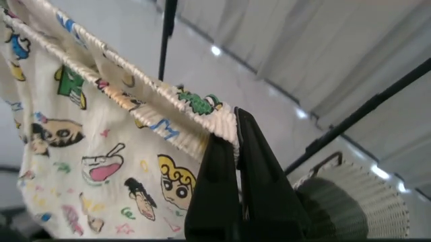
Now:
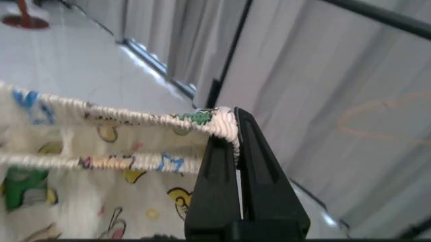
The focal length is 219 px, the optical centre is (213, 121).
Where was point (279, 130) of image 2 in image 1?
[255, 28]
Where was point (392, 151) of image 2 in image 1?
[367, 39]
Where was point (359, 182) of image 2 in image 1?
[331, 75]
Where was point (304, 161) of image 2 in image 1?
[280, 60]
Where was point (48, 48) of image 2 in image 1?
out of view
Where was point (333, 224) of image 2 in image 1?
[304, 116]
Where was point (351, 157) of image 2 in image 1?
[327, 50]
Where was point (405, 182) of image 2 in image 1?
[374, 69]
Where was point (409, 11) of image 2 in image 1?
out of view
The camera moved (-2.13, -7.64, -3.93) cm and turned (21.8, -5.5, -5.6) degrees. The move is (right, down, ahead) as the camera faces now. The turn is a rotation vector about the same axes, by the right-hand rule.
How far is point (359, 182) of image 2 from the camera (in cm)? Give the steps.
In image 1: (331, 75)
Lens distortion: small
Without the rotation = (331, 75) rotated by (-21.8, 5.5, 5.6) degrees = (360, 173)
Parallax in y = 173 - 182 = -9 px, too small to triangulate
Depth ≈ 128.8 cm
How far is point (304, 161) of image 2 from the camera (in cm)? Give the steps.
In image 1: (280, 60)
Lens distortion: small
Without the rotation = (280, 60) rotated by (-21.8, 5.5, 5.6) degrees = (303, 152)
Parallax in y = 152 - 161 = -9 px, too small to triangulate
Depth ≈ 149.0 cm
